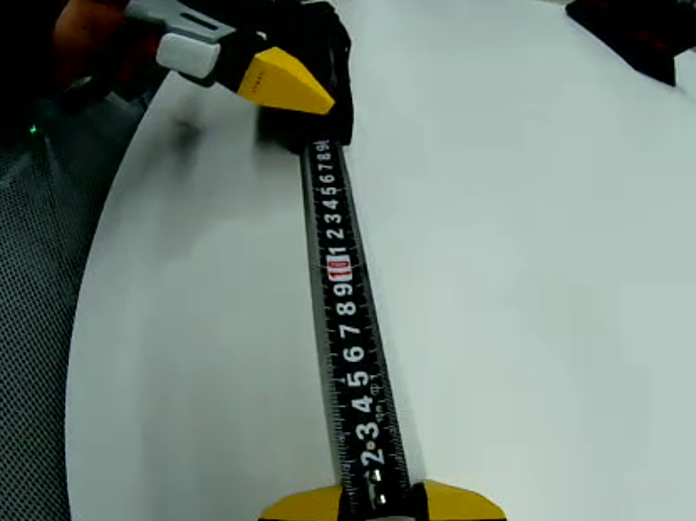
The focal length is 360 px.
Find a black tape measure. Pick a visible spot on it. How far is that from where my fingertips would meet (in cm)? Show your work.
Where the fingertips would meet: at (393, 469), depth: about 12.5 cm
Black tape measure: at (366, 434), depth: about 11.2 cm
Ahead = object depth - fingertip depth = 11.2 - 12.5 = -1.3 cm
Right of the fingertips: about -0.9 cm
Down from the fingertips: about -2.0 cm
Total distance = sqrt(ahead^2 + right^2 + down^2) = sqrt((-1.3)^2 + (-0.9)^2 + (-2.0)^2) = 2.5 cm
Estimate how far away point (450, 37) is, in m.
0.254
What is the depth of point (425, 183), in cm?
17.8
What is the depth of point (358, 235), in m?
0.162
